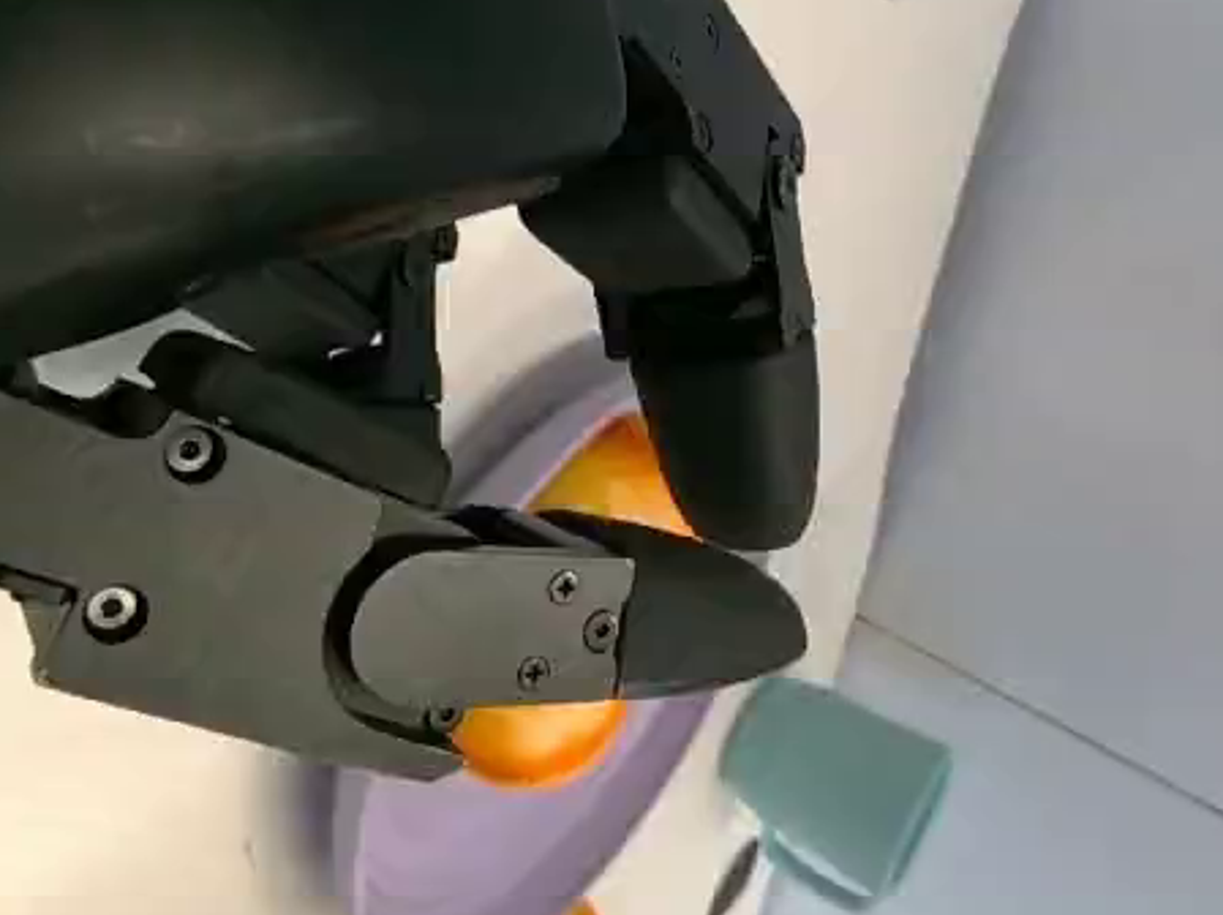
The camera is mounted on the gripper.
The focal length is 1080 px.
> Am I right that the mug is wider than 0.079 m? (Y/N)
Y
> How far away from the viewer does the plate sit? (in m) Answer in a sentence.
The distance from the camera to the plate is 0.331 m.
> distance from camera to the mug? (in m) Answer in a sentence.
Relative to the camera, the mug sits at a depth of 0.497 m.
